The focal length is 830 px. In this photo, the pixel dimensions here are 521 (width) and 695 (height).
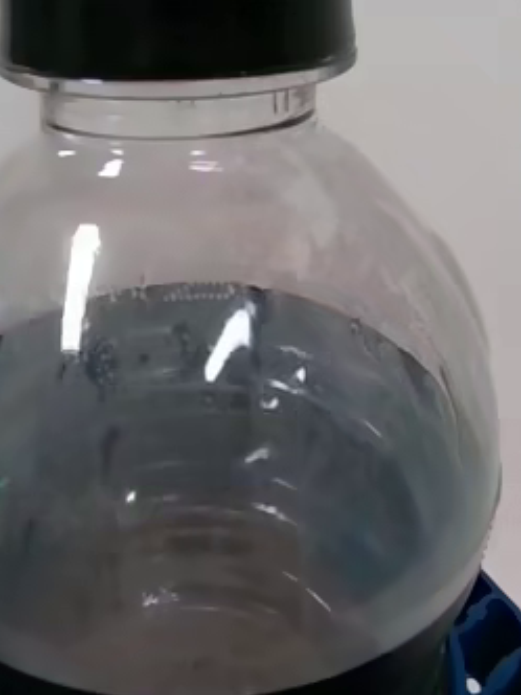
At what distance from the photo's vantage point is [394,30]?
1.175 feet

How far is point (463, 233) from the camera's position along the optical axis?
1.272 feet

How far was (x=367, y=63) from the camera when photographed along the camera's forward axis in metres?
0.370

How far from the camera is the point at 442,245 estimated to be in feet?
1.272

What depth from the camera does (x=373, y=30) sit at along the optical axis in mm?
362

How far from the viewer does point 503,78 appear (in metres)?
0.349

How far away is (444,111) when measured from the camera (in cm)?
36.5
